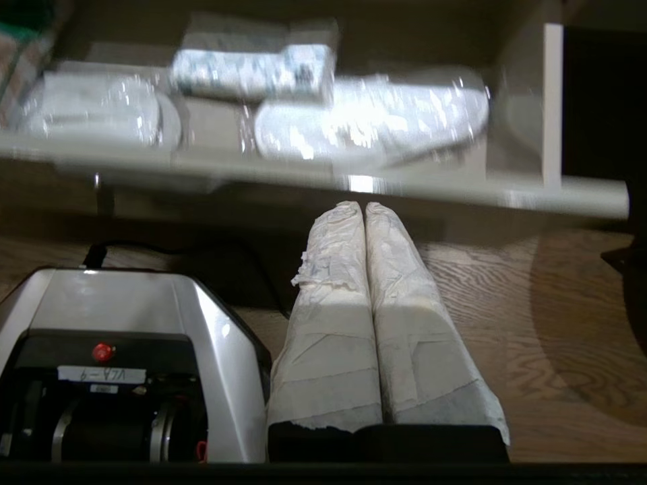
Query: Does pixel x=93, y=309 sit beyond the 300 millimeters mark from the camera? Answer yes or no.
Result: Yes.
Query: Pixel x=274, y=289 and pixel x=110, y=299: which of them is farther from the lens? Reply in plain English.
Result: As for pixel x=274, y=289 and pixel x=110, y=299, the farther away is pixel x=274, y=289.
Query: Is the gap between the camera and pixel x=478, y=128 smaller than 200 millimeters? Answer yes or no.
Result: No.
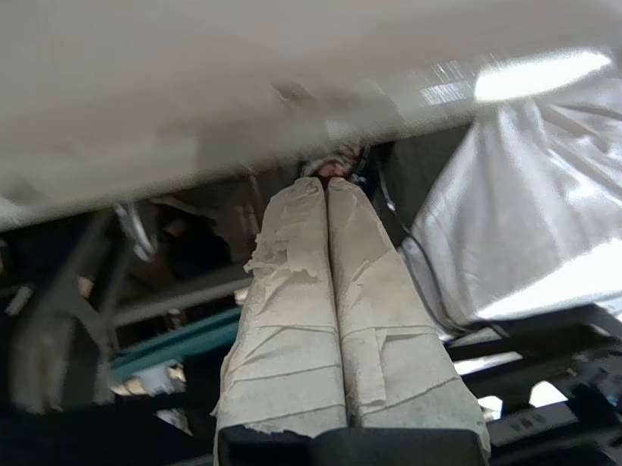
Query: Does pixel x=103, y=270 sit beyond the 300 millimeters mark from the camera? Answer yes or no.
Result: Yes.
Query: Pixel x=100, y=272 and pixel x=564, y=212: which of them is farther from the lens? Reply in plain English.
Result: As for pixel x=100, y=272 and pixel x=564, y=212, the farther away is pixel x=564, y=212.
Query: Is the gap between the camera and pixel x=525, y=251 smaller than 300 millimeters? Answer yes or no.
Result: No.
